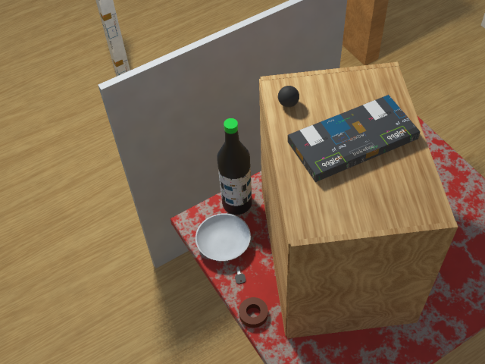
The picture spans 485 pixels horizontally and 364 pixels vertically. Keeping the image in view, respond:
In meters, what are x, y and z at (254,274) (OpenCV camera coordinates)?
(0.028, 0.218, 1.521)

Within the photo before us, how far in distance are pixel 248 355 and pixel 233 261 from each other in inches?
26.66

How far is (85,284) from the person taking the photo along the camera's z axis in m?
2.28

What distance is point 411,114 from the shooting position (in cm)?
127.2

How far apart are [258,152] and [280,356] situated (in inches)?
34.88

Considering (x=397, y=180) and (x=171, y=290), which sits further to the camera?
(x=171, y=290)

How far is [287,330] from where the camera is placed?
1389mm

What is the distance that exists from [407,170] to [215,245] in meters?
0.55

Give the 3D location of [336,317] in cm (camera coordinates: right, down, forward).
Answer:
(19.8, 28.4, 136.4)

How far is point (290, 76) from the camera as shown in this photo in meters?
1.35

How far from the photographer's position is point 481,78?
2.80 m

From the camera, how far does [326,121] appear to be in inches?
48.79

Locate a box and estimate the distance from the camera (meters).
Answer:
(352, 137), 1.213 meters

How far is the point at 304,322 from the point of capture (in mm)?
1367

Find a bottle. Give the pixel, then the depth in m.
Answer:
(234,171), 1.479 m

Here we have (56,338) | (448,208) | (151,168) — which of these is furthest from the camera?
(56,338)

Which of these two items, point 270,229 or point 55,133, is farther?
point 55,133

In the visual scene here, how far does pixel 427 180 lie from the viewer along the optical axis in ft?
3.86

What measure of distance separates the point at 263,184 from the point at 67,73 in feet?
5.41
